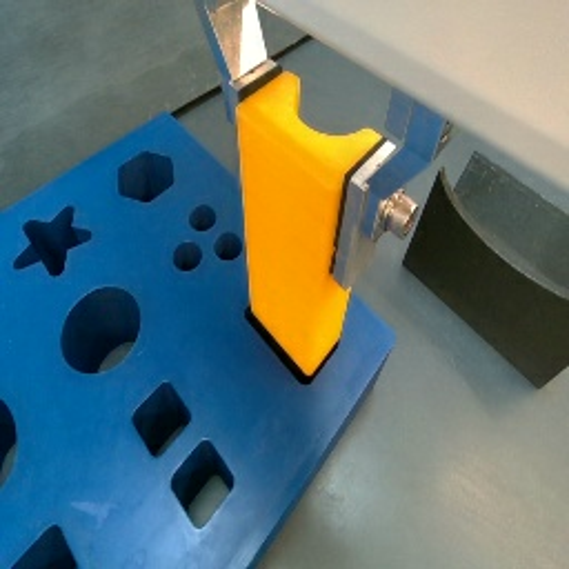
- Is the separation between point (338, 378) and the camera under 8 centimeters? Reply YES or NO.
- NO
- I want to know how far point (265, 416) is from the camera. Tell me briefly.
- About 17.7 centimeters.
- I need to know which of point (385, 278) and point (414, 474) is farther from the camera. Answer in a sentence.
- Point (385, 278) lies farther out.
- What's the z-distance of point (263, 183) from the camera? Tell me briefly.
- Approximately 13.4 centimeters.
